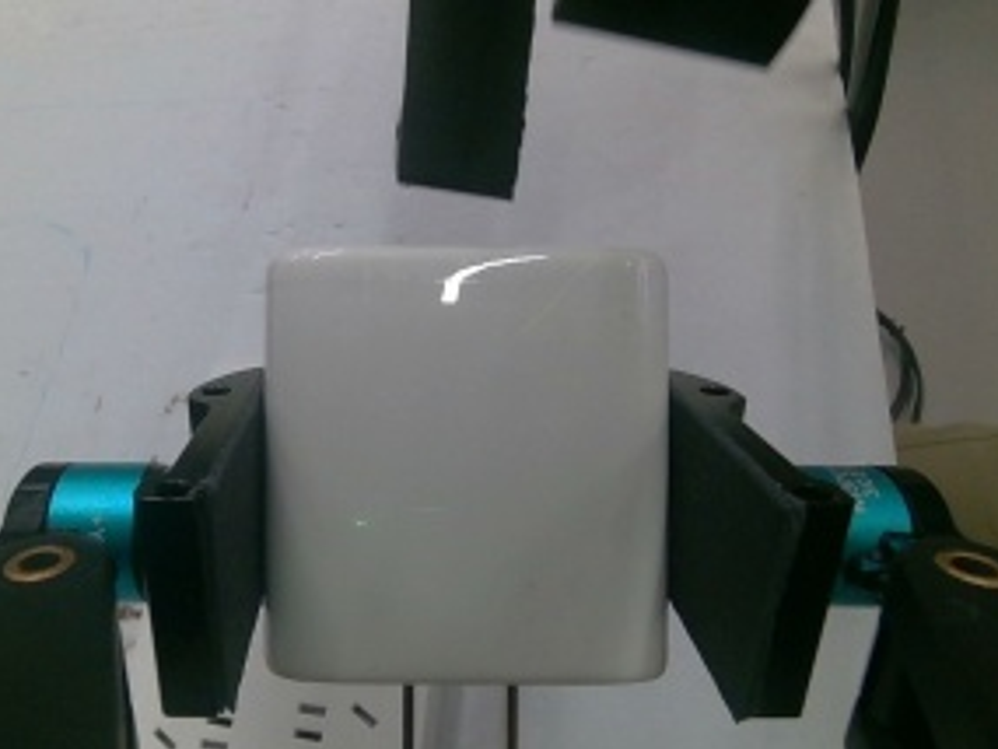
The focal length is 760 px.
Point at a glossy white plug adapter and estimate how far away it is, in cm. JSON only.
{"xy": [467, 362], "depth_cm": 7.8}
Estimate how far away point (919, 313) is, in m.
0.973
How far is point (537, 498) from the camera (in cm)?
7.7
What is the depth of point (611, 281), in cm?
7.8
